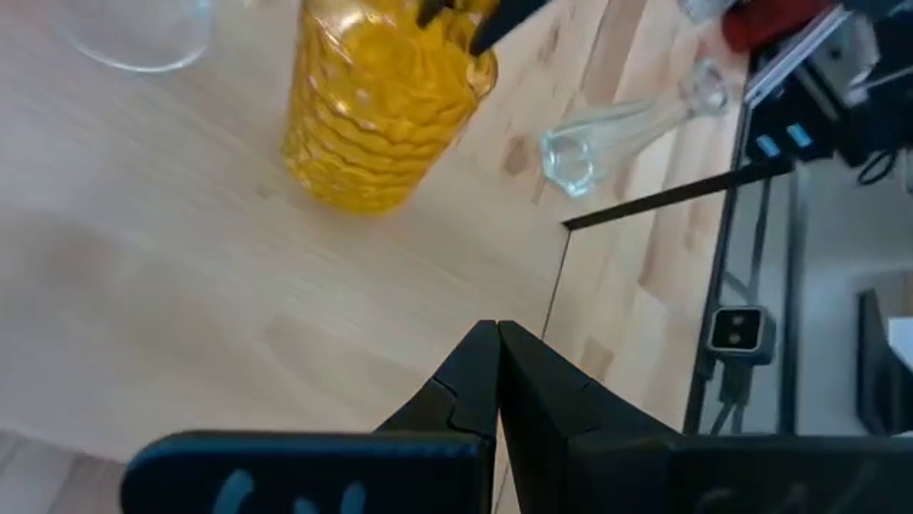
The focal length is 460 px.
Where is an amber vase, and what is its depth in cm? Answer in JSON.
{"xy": [380, 116], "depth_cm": 15.3}
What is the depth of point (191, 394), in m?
0.180
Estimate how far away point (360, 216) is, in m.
0.230
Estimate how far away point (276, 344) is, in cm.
19.9
